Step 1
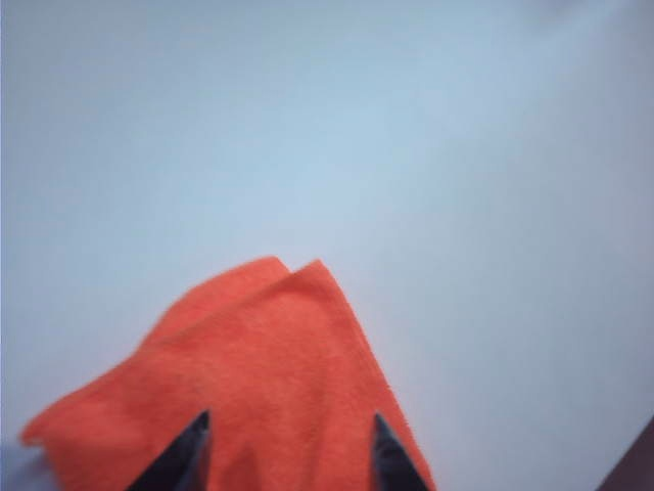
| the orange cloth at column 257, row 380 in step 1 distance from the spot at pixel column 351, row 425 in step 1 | 49mm |
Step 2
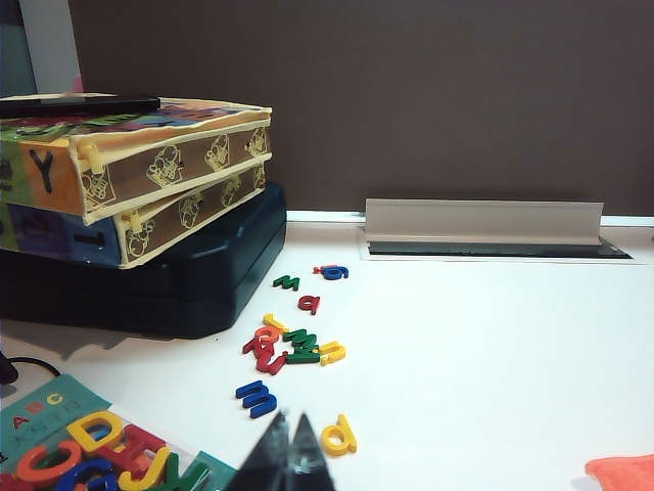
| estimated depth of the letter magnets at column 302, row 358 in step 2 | 411mm |
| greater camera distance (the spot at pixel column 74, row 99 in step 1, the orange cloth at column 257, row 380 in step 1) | The spot at pixel column 74, row 99 in step 1 |
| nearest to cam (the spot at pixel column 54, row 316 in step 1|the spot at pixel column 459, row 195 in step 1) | The spot at pixel column 54, row 316 in step 1 |
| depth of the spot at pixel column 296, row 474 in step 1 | 189mm |
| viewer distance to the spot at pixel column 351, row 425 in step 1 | 213mm |
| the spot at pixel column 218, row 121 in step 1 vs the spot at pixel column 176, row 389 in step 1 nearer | The spot at pixel column 176, row 389 in step 1 |
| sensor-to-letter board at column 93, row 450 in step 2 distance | 268mm |
